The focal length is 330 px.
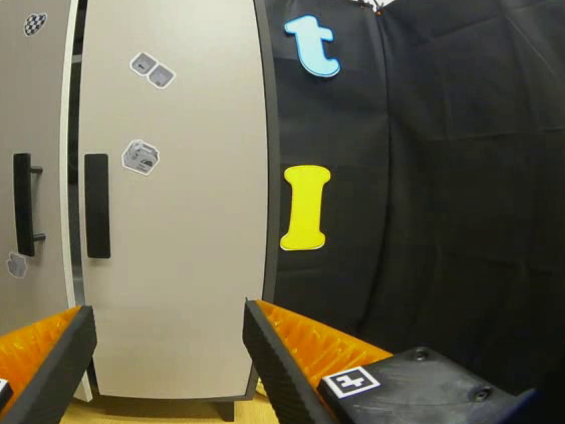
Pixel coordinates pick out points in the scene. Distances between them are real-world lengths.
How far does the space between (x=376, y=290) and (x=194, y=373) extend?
950 mm

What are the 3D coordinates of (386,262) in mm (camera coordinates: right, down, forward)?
(411, 222, 1181)

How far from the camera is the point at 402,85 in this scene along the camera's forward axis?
1060 mm

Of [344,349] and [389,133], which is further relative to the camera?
[389,133]

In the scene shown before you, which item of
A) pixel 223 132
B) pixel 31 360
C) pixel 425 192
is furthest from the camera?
pixel 425 192

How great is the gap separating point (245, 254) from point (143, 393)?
0.30 meters

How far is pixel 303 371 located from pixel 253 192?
0.987ft

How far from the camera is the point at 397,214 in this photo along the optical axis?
1139 millimetres

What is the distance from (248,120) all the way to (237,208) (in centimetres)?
12.1

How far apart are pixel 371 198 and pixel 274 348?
3.599 ft

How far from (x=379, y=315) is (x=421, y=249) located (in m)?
0.35

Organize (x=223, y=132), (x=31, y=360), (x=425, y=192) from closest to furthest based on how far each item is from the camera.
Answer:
(x=31, y=360) → (x=223, y=132) → (x=425, y=192)

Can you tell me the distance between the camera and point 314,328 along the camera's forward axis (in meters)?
0.13

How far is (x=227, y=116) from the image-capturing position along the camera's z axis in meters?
0.36

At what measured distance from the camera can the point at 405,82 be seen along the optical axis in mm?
1048

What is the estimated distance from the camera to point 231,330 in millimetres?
409

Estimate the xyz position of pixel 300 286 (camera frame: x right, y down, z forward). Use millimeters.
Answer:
(79, 301, 1136)

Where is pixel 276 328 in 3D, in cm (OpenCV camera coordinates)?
(0.1, 5.7, 13.3)

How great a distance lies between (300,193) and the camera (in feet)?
3.56

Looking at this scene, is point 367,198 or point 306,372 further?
point 367,198

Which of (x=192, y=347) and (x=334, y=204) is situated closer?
(x=192, y=347)

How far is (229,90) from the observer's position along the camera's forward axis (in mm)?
360

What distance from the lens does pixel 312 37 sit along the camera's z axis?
1.03 m
